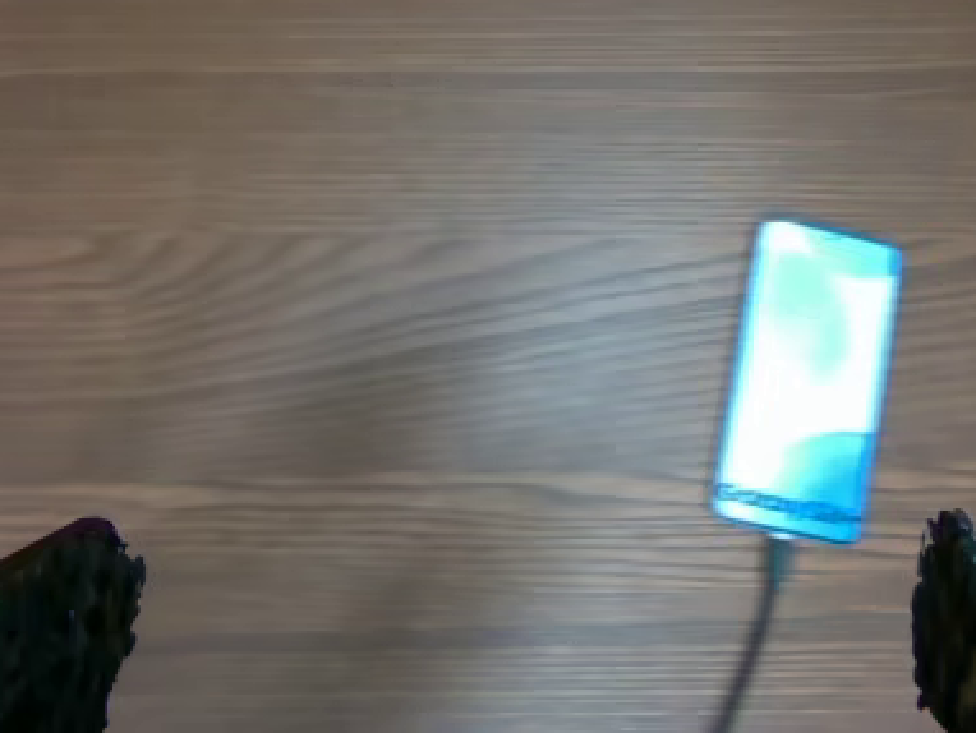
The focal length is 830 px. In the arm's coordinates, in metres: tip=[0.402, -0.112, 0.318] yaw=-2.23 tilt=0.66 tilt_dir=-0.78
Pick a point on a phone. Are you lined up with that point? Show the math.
Phone: pixel (826, 274)
Spot straight below the gripper: (469, 472)
Gap right in the picture: about 0.183 m
Gap up in the picture: about 0.102 m
Picture right, in the arm's axes = (cos(yaw), sin(yaw)) = (cos(-2.23), sin(-2.23)) = (-0.612, -0.790)
Picture up, in the arm's axes = (-sin(yaw), cos(yaw)) = (0.790, -0.612)
Move = gap right * picture right + gap up * picture up = 0.183 * (-0.612, -0.790) + 0.102 * (0.790, -0.612) = (-0.031, -0.207) m
New position = tip + move = (0.402, -0.112) + (-0.031, -0.207) = (0.371, -0.319) m
Length of the move = sqrt((-0.031)^2 + (-0.207)^2) = 0.209 m
Lined up (within 0.02 m)? 0.209 >= 0.02, so no
